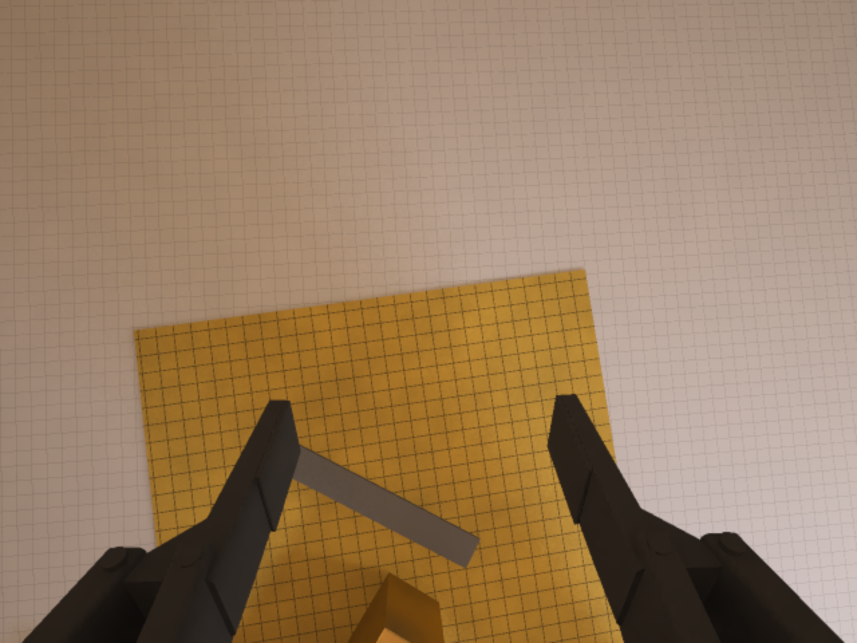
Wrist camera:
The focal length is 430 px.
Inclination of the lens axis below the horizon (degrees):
85
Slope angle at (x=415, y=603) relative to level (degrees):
90
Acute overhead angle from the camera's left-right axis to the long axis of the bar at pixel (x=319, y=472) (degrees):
28
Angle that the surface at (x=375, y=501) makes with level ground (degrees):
0
